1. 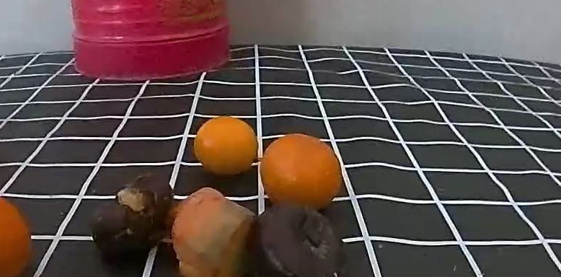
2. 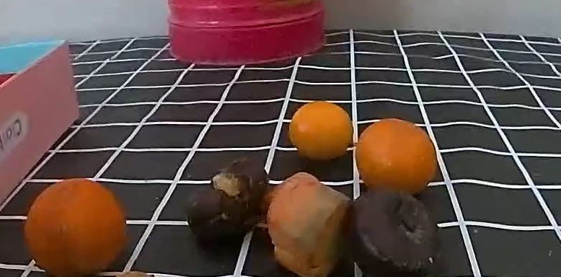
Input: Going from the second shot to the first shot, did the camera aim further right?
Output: yes
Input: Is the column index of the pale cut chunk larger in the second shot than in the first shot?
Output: yes
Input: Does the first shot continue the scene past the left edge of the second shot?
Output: no
